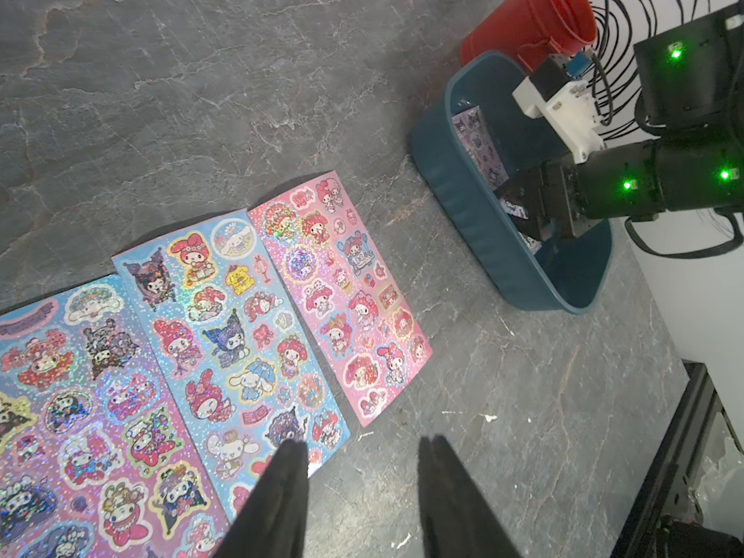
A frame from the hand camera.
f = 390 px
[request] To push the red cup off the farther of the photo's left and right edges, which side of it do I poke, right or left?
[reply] right
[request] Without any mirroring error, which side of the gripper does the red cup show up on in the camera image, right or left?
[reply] right
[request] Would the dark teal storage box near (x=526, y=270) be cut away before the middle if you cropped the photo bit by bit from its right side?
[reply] yes
